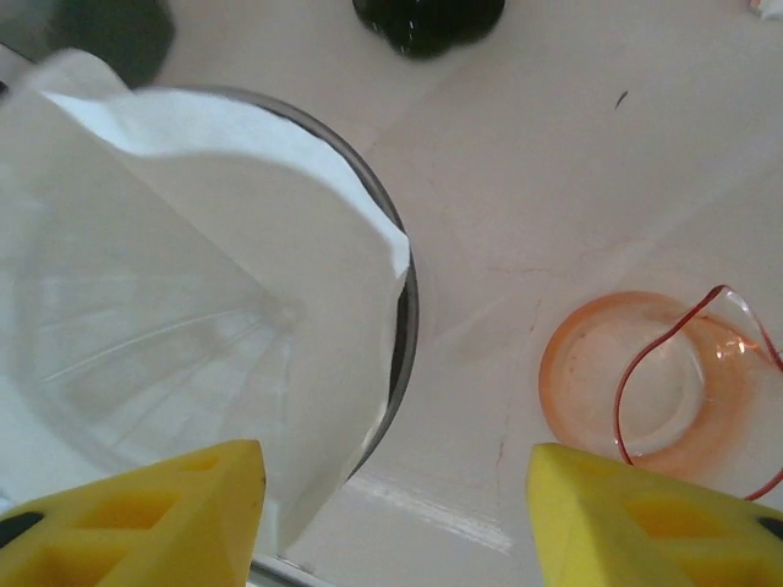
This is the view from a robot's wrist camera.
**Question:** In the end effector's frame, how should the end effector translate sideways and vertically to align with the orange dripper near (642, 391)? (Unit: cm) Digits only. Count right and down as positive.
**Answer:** [14.4, 10.3]

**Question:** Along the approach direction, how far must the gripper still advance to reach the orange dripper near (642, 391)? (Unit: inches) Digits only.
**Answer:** 6.1

